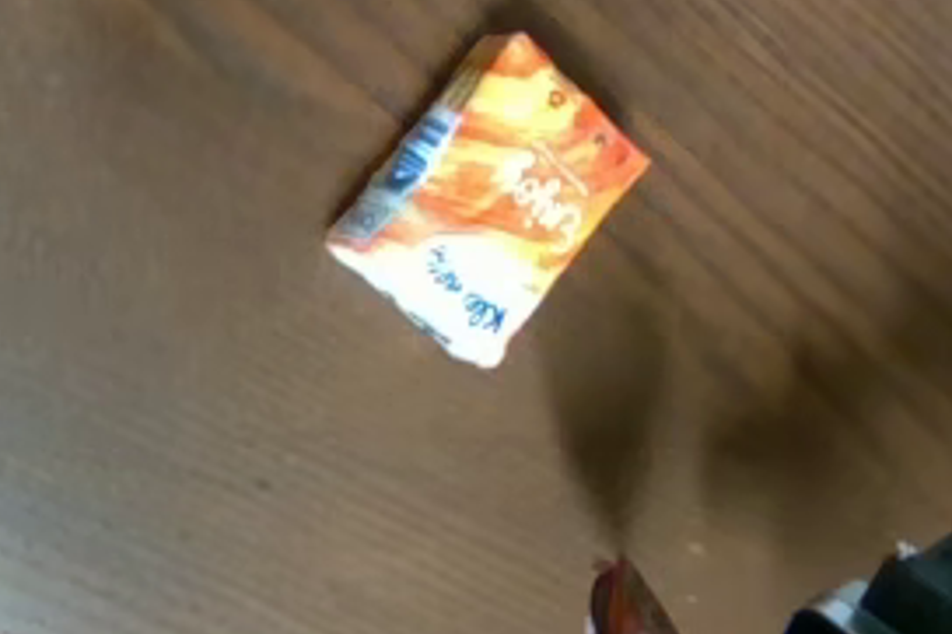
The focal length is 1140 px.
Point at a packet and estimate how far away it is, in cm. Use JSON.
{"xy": [463, 229], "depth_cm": 29.3}
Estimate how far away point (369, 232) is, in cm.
29.5
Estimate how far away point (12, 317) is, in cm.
29.0
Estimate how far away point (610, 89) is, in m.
0.33
